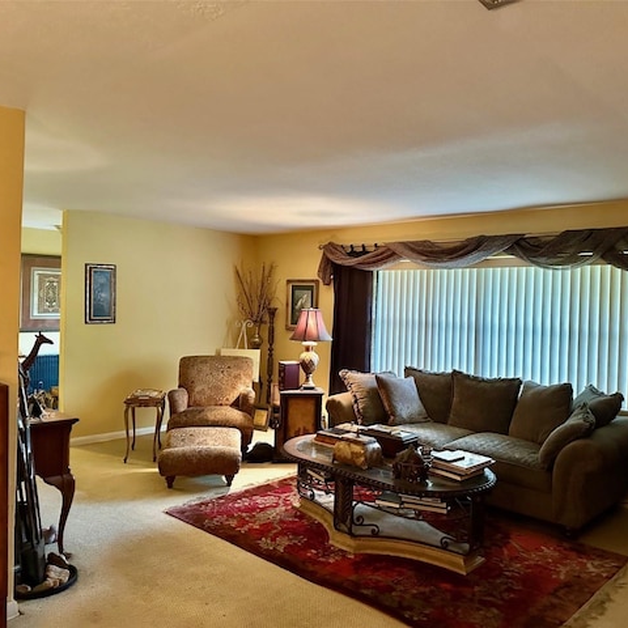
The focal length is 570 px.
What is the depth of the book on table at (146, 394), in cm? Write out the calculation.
Opposite edges: (128, 395), (164, 394)
Real size ≈ 34.8 cm
Size in pixels = √((164 - 128)² + (395 - 394)²) = 36 px
Depth = focal length × real size / size in pixels = 570 × 34.8 / 36 = 551.0 cm
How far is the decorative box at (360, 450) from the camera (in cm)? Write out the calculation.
Opposite edges: (333, 447), (383, 457)
Real size ≈ 31.5 cm
Size in pixels = √((383 - 333)² + (457 - 447)²) = 51 px
Depth = focal length × real size / size in pixels = 570 × 31.5 / 51 = 352.1 cm
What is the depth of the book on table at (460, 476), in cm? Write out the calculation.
Opposite edges: (429, 472), (483, 472)
Real size ≈ 31.6 cm
Size in pixels = 483 - 429 = 54 px
Depth = focal length × real size / size in pixels = 570 × 31.6 / 54 = 333.6 cm
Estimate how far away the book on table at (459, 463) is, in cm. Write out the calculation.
Opposite edges: (432, 452), (494, 463)
Real size ≈ 37.7 cm
Size in pixels = √((494 - 432)² + (463 - 452)²) = 63 px
Depth = focal length × real size / size in pixels = 570 × 37.7 / 63 = 341.1 cm
